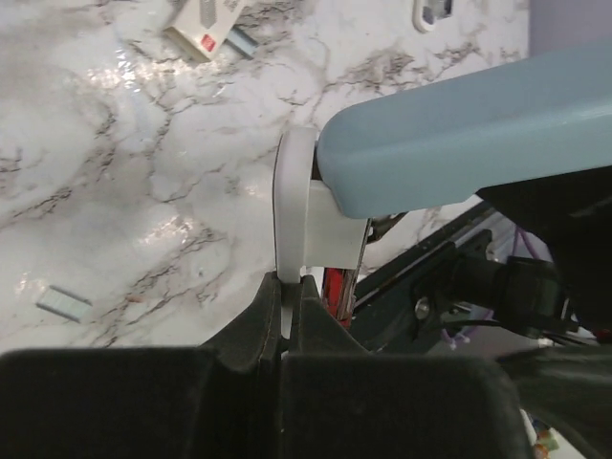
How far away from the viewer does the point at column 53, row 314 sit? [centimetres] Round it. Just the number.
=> 22
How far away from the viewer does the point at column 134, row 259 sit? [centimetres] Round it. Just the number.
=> 25
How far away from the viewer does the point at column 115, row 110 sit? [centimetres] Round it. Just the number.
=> 23
